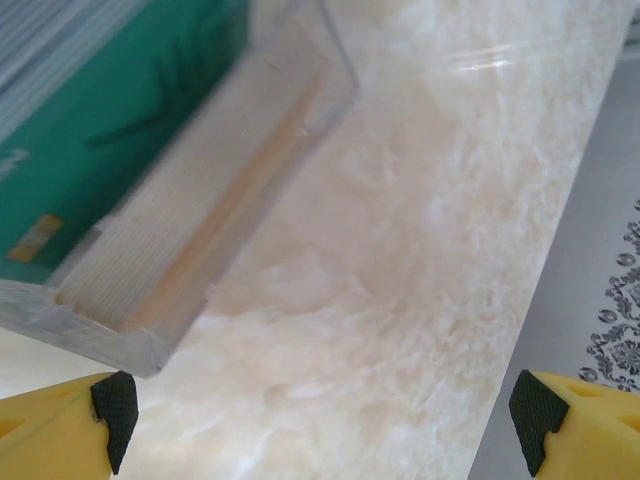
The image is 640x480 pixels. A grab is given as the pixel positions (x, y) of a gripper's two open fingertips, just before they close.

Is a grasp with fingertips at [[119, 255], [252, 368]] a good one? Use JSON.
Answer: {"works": false, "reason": "finger_hits_object"}

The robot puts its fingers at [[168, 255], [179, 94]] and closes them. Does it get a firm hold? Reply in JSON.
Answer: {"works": false, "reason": "too_narrow"}

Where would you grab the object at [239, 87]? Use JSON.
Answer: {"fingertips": [[100, 120], [231, 221]]}

